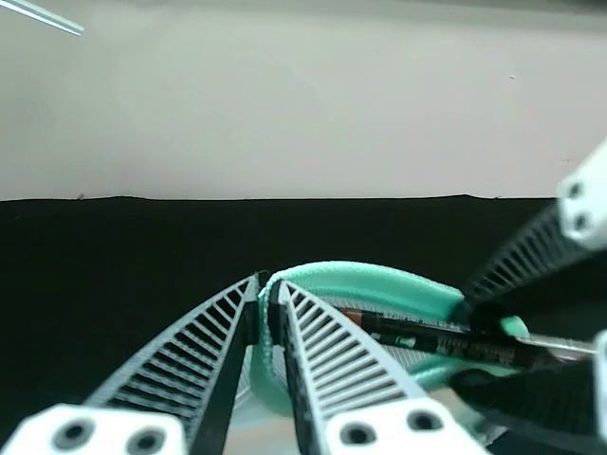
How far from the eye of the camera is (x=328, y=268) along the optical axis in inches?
6.81

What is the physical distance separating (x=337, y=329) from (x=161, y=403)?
46 mm

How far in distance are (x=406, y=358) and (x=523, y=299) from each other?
0.050 meters

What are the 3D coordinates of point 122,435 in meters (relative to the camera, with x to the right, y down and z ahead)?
(-0.030, 0.034, 0.072)

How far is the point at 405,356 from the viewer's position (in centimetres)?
16.8

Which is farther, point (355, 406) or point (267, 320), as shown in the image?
point (267, 320)

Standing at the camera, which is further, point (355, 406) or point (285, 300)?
point (285, 300)

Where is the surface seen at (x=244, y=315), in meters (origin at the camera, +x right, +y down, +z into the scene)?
(-0.017, 0.025, 0.130)

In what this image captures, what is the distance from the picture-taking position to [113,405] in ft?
0.283

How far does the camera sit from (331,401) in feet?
0.288

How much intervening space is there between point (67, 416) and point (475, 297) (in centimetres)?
15.1

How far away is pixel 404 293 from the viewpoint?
0.182 metres

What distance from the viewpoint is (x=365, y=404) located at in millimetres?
86

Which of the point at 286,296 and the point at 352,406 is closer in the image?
the point at 352,406

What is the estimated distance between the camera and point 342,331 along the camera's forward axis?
11.0 cm

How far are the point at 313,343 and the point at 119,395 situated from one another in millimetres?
45

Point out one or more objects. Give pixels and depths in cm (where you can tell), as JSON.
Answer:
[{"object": "soft mint-green fabric pouch", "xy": [379, 281], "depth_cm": 18.0}, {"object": "plain white wall", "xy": [285, 95]}]

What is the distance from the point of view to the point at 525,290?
0.529ft
